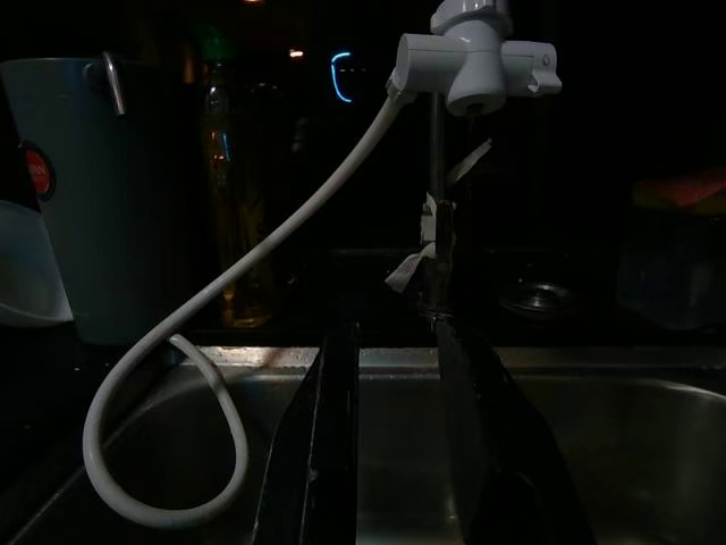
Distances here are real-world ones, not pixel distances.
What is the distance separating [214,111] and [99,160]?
100 millimetres

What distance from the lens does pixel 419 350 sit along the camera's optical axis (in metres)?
0.42

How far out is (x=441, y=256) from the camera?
0.41 meters

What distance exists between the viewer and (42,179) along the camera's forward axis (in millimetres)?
361

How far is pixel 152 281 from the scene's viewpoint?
16.00 inches

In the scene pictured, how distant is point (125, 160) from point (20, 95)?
7.9cm

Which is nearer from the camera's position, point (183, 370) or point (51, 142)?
point (51, 142)

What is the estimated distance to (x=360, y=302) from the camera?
487mm

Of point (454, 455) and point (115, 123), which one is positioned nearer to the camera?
point (454, 455)

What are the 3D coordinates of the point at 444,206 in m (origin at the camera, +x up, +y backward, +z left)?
(0.052, -0.402, -0.066)

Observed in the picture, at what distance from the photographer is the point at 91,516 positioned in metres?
0.30

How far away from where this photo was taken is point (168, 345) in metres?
0.43

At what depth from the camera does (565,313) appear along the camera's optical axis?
1.440 ft

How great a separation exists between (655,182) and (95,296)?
515 millimetres

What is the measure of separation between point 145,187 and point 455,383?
368 millimetres

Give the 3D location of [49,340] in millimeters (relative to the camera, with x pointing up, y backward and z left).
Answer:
(-70, -428, 300)
